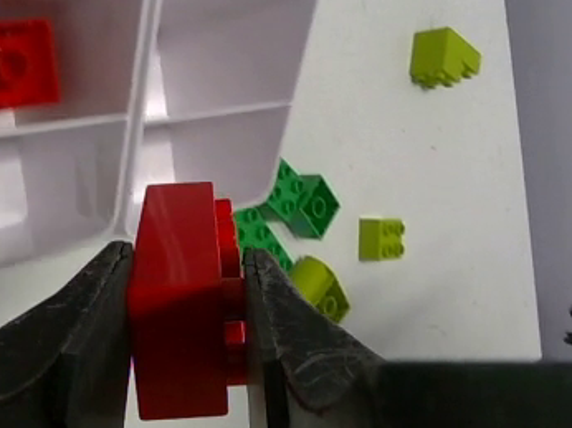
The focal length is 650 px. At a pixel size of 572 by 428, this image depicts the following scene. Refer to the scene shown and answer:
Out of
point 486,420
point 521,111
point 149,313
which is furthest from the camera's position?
point 521,111

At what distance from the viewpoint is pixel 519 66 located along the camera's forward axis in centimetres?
77.9

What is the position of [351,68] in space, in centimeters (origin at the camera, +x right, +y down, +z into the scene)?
(4.9, -11.2, 50.3)

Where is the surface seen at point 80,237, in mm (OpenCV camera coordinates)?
(-82, 9, 253)

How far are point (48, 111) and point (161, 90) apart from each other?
10.1cm

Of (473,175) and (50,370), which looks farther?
(473,175)

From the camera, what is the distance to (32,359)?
3.12 inches

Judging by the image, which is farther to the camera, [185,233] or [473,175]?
[473,175]

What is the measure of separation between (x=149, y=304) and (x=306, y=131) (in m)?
0.349

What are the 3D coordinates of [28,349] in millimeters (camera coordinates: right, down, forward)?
(-34, 18, 83)

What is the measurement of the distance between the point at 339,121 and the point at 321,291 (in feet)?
0.433

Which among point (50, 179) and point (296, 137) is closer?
point (50, 179)

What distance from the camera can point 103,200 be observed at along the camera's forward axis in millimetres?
258

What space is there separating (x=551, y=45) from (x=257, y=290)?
73.6cm

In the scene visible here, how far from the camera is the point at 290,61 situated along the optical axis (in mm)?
304

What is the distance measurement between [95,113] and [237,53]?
99 mm

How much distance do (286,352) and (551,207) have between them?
0.791 metres

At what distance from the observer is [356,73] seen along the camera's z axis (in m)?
0.507

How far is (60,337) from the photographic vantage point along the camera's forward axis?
0.289ft

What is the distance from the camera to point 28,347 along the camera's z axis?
8.3 centimetres

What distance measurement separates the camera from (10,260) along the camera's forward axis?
9.61 inches

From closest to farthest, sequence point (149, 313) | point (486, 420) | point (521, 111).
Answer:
point (486, 420) → point (149, 313) → point (521, 111)

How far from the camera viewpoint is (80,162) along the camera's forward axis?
26.2 cm
